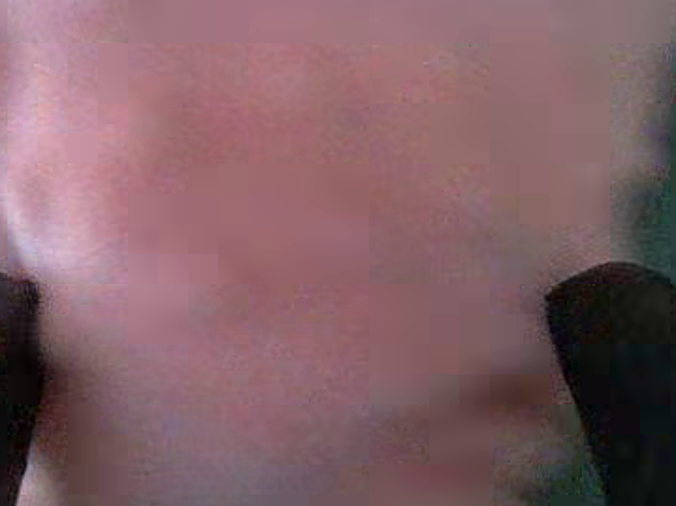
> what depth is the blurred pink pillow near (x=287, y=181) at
90 mm.
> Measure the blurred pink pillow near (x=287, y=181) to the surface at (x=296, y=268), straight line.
10 mm.
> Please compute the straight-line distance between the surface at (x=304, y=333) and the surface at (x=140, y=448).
23 mm.
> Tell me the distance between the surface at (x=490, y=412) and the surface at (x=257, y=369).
31 mm.
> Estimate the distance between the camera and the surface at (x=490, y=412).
97 mm.
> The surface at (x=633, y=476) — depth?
86 mm.
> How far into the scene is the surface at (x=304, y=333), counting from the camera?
88 mm.
